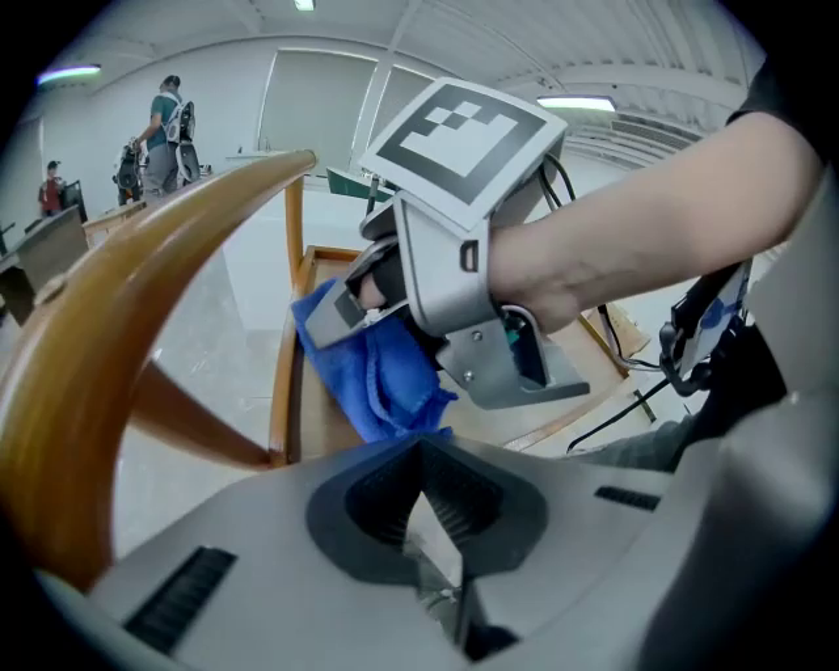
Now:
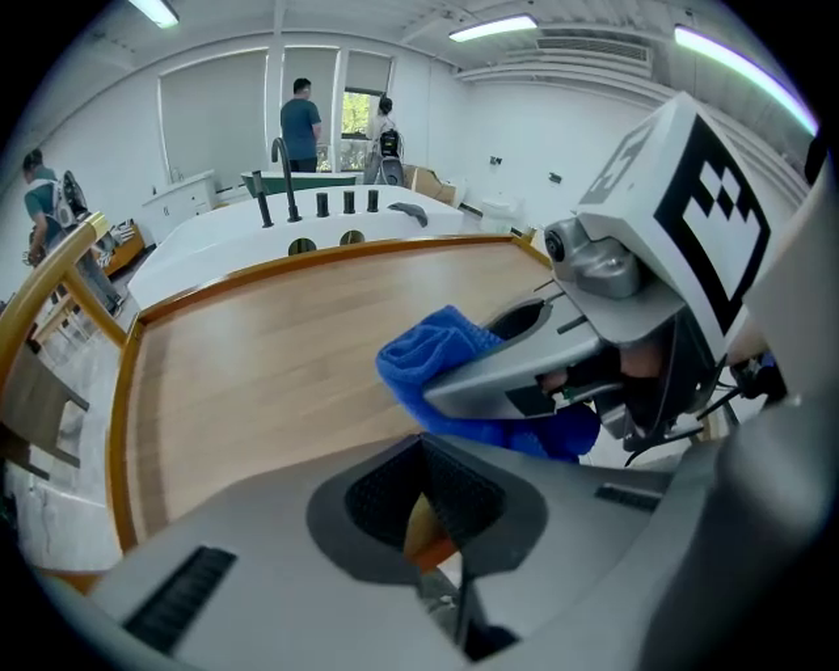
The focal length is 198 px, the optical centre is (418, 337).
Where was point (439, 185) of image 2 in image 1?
hidden
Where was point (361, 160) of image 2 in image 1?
hidden
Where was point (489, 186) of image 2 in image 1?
hidden
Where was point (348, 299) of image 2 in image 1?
hidden
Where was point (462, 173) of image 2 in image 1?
hidden
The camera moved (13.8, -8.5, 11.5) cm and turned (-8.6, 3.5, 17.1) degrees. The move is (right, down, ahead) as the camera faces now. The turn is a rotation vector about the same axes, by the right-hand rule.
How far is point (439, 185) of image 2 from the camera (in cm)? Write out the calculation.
Same point in image 1: hidden, so can't triangulate
Estimated depth ≈ 250.2 cm
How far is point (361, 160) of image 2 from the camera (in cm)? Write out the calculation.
Same point in image 1: hidden, so can't triangulate
Estimated depth ≈ 277.9 cm
